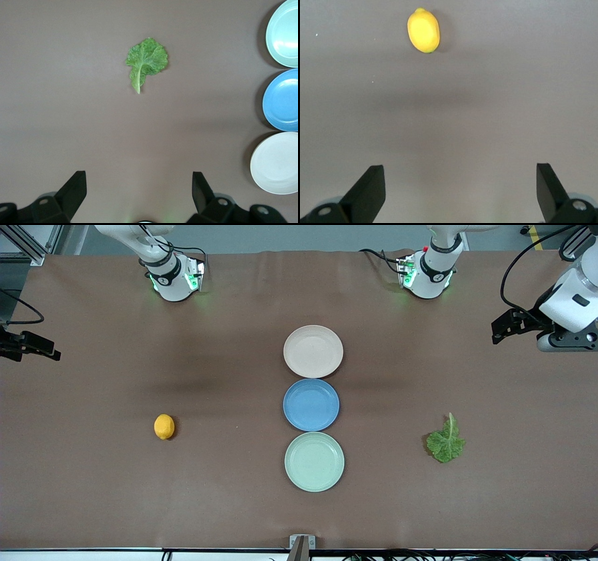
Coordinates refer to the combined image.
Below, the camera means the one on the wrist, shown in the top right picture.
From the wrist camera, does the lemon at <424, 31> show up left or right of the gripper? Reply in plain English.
The lemon at <424, 31> is positioned to the gripper's left.
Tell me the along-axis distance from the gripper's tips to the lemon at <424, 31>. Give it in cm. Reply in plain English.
The gripper's remaining advance to be level with the lemon at <424, 31> is 35.3 cm.
